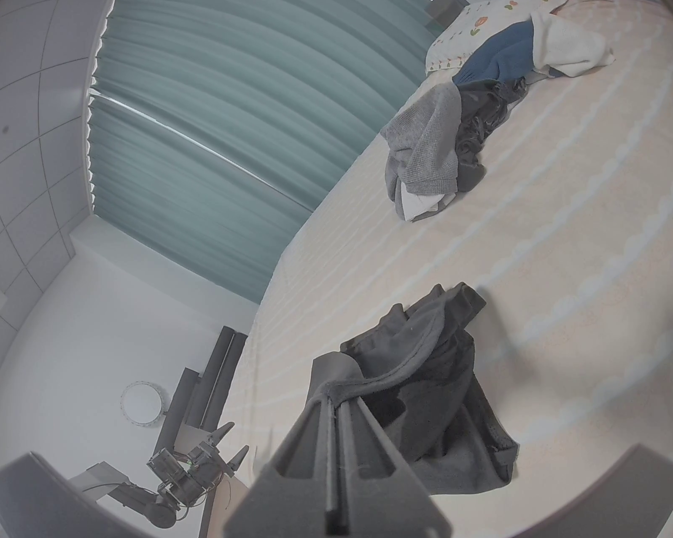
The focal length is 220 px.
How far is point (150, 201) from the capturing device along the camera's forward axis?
179.4 cm

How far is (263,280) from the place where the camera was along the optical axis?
2.461m

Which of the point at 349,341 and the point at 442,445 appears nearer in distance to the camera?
the point at 442,445

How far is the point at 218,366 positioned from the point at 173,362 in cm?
61.7

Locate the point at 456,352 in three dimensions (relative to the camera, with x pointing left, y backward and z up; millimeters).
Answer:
(-105, -169, -72)

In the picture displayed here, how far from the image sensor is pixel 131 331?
1.914m

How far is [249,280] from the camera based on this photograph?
2.478 m

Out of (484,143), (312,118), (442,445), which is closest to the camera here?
(442,445)

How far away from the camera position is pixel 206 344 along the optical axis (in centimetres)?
242.3

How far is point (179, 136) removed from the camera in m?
1.369

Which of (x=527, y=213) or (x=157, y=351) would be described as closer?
(x=527, y=213)

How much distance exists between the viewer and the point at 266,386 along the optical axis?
591mm

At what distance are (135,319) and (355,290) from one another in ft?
9.806

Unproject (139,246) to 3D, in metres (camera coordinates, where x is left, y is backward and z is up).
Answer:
(2.458, -2.145, 0.315)

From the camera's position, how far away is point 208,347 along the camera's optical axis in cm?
241.8

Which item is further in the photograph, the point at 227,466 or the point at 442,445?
the point at 227,466

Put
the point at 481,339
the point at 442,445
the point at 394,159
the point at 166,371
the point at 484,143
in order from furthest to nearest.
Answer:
the point at 166,371
the point at 394,159
the point at 484,143
the point at 481,339
the point at 442,445

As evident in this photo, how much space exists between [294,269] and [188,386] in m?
1.958

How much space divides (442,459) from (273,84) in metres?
1.778

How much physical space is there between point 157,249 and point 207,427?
2.158 meters

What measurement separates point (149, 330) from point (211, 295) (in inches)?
36.14

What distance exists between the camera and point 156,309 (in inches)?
88.36

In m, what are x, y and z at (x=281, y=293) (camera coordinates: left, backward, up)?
(0.269, -1.038, -0.118)
